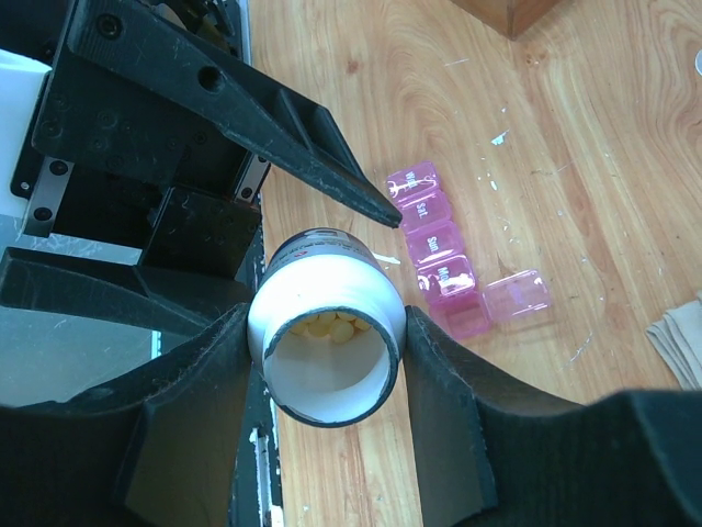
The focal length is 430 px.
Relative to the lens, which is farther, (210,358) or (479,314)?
(479,314)

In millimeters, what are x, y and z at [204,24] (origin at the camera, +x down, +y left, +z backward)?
(-239, 145, -429)

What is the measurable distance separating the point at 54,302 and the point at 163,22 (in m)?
0.107

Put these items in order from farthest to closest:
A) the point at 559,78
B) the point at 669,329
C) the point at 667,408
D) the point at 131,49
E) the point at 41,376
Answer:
1. the point at 41,376
2. the point at 559,78
3. the point at 669,329
4. the point at 131,49
5. the point at 667,408

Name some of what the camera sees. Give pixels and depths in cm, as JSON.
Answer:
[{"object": "white pill bottle", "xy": [325, 287], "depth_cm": 11.9}, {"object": "containers", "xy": [436, 256], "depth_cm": 31.8}]

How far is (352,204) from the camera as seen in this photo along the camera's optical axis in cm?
15.1

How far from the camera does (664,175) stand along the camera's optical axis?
0.986 feet

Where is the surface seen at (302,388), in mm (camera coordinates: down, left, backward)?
(38, 14, -129)

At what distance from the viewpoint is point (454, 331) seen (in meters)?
0.310

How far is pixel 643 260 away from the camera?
289 millimetres

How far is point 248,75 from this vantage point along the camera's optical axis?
166mm

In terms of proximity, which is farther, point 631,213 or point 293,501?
point 293,501

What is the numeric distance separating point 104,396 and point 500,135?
0.352 meters

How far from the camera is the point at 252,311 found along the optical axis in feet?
0.422

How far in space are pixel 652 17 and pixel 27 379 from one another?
68.1 centimetres

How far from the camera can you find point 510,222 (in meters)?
0.329

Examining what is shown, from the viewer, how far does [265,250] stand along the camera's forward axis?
40.1 cm

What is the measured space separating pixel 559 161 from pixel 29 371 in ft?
1.845
